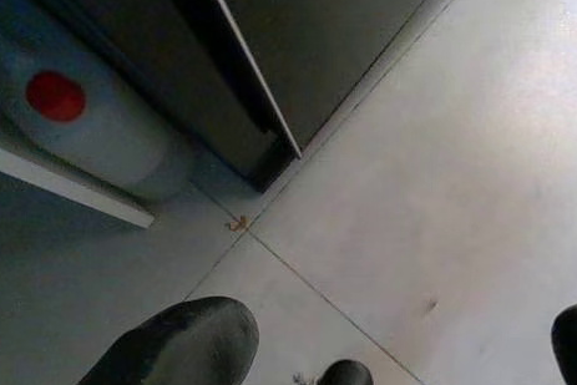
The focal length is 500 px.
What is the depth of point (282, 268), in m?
0.661
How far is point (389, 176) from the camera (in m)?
0.658
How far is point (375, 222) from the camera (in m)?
0.655
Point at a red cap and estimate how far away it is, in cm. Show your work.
Location: (81, 105)
Edge pixels: (44, 116), (68, 77)
Apparent span = sqrt((68 - 44)**2 + (116 - 77)**2) = 46 px
Physical span ~ 4.2 cm
Distance = focal length * physical span / apparent span = 500 * 4.2 / 46 = 45.7 cm
